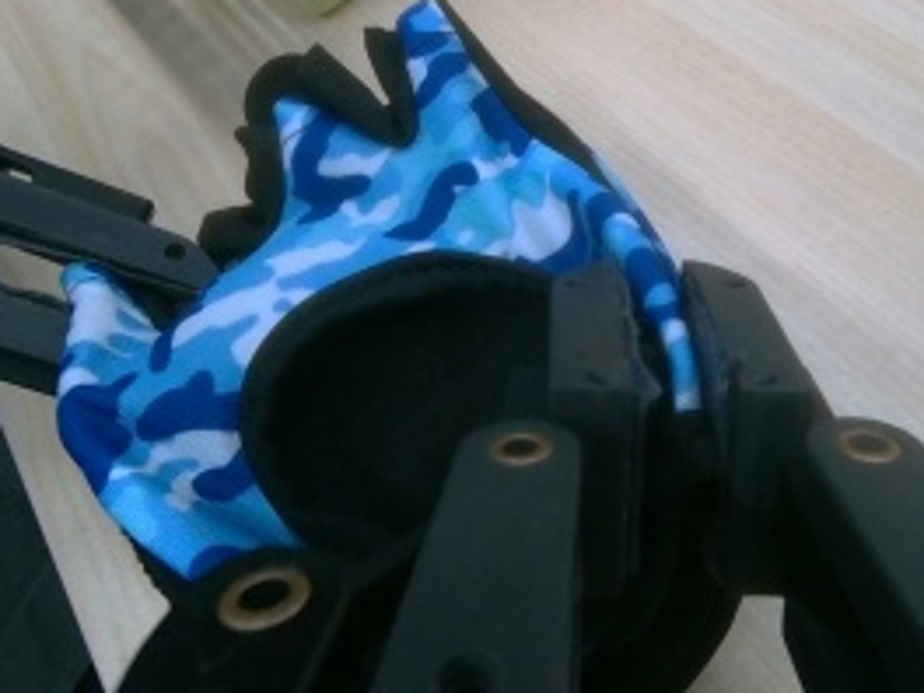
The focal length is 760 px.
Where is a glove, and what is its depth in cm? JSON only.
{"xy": [435, 176], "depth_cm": 10.4}
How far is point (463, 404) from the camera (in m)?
0.091
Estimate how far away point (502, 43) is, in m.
0.207
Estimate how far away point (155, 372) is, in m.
0.088
